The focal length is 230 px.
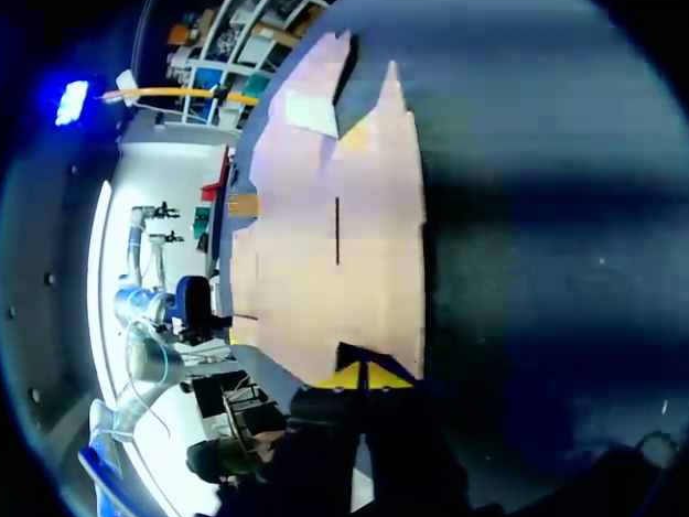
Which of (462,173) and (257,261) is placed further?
(257,261)

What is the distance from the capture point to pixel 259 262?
0.283m

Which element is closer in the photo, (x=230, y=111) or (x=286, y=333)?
(x=286, y=333)

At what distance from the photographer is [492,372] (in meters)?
0.064

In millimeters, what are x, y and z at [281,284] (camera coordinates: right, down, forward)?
(-61, 25, 217)

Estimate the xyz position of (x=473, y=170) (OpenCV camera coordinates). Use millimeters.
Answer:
(50, -36, 77)

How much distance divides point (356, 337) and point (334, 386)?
0.164 ft

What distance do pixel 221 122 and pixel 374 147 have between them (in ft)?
11.833

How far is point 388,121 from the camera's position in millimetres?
113

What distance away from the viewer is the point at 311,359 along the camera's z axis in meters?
0.166

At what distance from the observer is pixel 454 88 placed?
0.264 feet

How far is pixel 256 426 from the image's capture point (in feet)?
6.520

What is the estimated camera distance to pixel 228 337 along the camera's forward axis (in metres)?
0.289

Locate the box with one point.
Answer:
(334, 246)

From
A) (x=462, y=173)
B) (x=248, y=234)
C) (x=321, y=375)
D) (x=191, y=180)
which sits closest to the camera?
(x=462, y=173)

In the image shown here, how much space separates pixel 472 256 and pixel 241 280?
1.065 ft

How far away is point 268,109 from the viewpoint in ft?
1.226

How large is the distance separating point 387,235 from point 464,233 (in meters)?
0.039
